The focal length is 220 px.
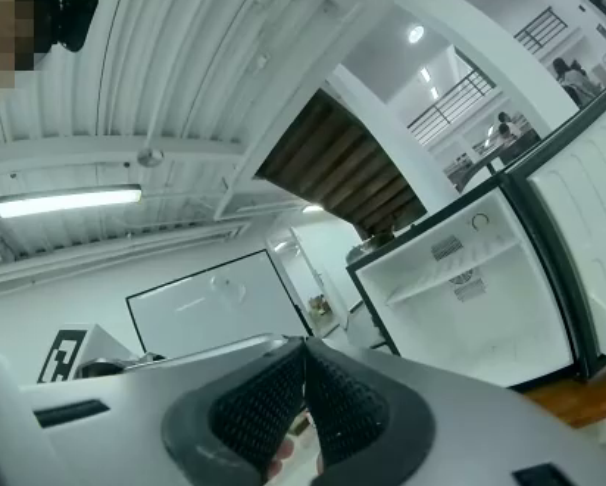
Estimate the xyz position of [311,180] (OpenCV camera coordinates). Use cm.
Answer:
(10.9, -83.4, 288.2)

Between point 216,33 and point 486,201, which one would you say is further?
point 216,33

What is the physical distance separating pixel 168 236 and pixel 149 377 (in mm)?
3235

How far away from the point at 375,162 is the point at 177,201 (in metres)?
2.648

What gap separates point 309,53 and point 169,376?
208.1 cm

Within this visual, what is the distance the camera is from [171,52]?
104.7cm

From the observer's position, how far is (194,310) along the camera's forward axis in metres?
1.506

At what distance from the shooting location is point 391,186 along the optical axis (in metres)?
3.088

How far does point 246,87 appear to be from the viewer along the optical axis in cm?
165.5

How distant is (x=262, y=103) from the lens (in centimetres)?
183.7

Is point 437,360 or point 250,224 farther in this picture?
point 250,224

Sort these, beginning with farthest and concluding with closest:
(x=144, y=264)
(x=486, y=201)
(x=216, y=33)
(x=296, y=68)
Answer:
(x=144, y=264), (x=296, y=68), (x=216, y=33), (x=486, y=201)

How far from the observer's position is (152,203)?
93.31 inches

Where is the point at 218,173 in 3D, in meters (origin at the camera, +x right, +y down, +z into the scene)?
(-1.010, -0.825, 2.470)

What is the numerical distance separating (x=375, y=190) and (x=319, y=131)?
121.1 cm

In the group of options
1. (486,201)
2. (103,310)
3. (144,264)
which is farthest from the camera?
(144,264)

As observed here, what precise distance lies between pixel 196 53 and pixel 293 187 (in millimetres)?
2008

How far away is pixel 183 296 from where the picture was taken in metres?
1.503

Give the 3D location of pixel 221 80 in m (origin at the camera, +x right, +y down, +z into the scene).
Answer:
(-0.670, -1.314, 1.483)

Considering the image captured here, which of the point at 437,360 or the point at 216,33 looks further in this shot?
the point at 216,33

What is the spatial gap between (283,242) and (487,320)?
11.898ft

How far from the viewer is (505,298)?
1.589 feet

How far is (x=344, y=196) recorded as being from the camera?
3.175 metres
